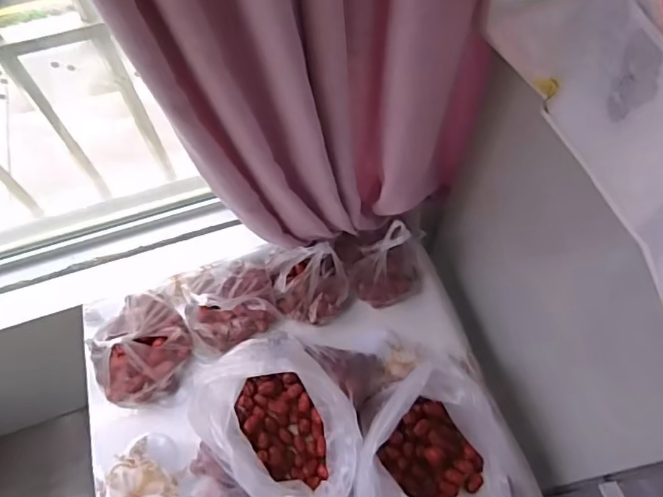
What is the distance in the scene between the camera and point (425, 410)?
79.1 cm

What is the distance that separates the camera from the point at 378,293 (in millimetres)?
877

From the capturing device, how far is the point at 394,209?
2.622 ft

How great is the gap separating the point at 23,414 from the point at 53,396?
89 millimetres

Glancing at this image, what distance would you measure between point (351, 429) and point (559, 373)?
1.177 ft

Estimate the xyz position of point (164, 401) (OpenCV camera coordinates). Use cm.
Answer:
(-26.3, 24.1, 83.7)

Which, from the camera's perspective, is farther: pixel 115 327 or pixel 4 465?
pixel 4 465

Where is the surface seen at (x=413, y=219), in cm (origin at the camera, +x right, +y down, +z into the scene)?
(16.6, -6.0, 104.2)

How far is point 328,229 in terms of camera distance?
2.784ft

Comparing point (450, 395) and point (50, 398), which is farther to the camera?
point (50, 398)

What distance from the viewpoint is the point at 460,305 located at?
0.979 meters

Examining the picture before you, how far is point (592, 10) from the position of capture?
0.418 meters

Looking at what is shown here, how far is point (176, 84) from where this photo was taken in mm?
483

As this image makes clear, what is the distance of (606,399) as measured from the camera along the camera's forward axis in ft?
2.490

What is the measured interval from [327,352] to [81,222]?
536 mm

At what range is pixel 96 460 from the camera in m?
0.816

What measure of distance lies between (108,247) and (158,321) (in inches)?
8.66

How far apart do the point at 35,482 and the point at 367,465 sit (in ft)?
3.250

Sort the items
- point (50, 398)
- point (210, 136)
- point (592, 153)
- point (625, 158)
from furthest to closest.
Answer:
1. point (50, 398)
2. point (210, 136)
3. point (592, 153)
4. point (625, 158)

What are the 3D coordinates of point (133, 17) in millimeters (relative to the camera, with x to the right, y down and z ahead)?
(-160, -187, 415)

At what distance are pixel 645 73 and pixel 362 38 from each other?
281mm

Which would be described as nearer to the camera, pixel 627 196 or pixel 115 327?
pixel 627 196

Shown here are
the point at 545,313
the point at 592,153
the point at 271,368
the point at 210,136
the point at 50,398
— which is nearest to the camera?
the point at 592,153
